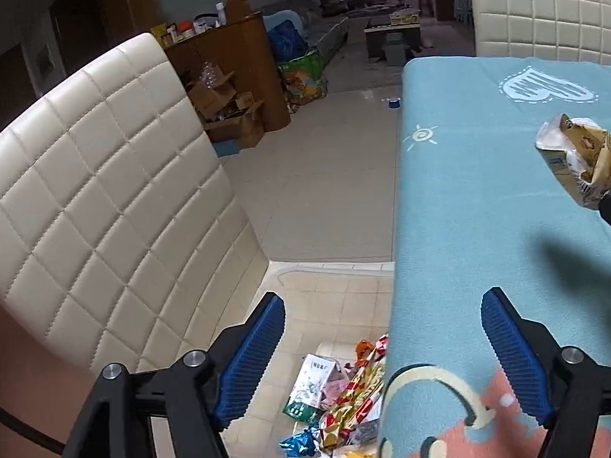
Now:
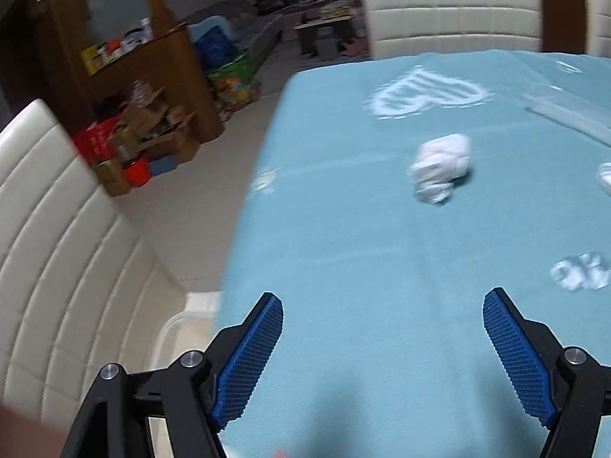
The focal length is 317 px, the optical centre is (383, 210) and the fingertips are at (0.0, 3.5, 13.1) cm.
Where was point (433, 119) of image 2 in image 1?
[558, 108]
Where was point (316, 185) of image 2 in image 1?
[478, 142]
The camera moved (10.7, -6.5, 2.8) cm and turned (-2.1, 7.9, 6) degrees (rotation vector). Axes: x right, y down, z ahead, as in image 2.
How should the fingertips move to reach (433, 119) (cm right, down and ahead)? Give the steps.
Same point in image 1: (558, 108)
Lens distortion: too large to triangulate
Depth ≈ 34.6 cm
Right of the camera ≈ 5.7 cm
Down from the camera ≈ -10.3 cm
Offset = (right, down, depth) - fingertips = (5.7, -10.3, 34.6) - (0.0, 3.5, 13.1) = (5.7, -13.8, 21.5) cm
Is that point where the fingertips would close? no
